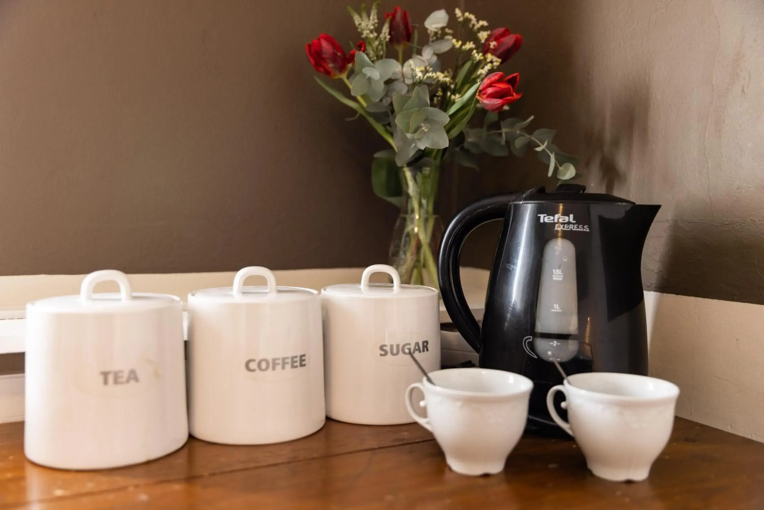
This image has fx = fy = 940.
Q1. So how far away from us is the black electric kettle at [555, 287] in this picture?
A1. Maybe 0.856 m.

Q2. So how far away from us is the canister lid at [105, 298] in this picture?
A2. Maybe 0.822 m.

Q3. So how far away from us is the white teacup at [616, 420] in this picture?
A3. Maybe 0.745 m.

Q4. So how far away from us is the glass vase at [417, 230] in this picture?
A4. Maybe 1.098 m.

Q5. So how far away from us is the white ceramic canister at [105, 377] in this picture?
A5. Maybe 0.770 m.

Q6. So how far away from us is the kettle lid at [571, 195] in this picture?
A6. Maybe 0.865 m.

